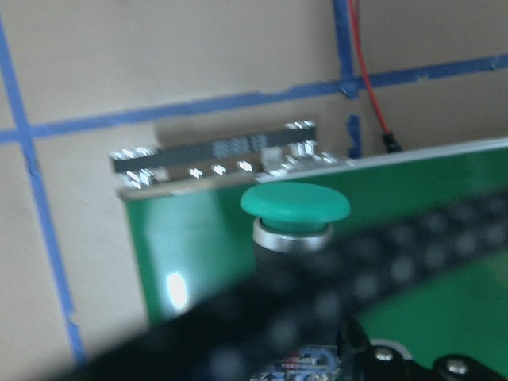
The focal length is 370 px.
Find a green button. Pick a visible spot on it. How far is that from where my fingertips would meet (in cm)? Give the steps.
Where the fingertips would meet: pixel (284, 323), depth ≈ 16.0 cm
Green button: pixel (300, 208), depth ≈ 13.5 cm
Ahead = object depth - fingertip depth = 13.5 - 16.0 = -2.5 cm
Right of the fingertips ≈ 0.4 cm
Down from the fingertips ≈ -5.1 cm
Straight-line distance = sqrt(ahead^2 + right^2 + down^2) = sqrt((-2.5)^2 + 0.4^2 + (-5.1)^2) = 5.7 cm
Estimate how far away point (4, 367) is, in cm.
31.3
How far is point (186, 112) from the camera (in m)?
0.268
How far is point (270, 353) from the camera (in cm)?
11.1
